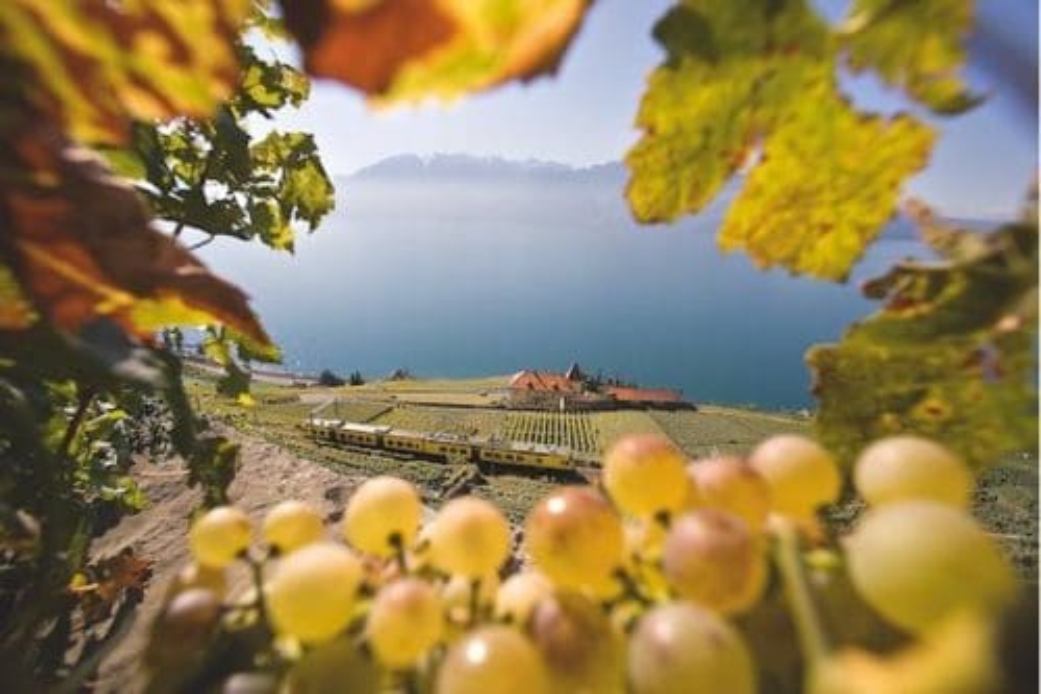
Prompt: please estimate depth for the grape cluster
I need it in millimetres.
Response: 100 millimeters.

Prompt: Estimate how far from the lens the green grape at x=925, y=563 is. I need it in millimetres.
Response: 97 millimeters.

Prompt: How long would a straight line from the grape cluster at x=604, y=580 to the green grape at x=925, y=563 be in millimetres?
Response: 32 millimeters.

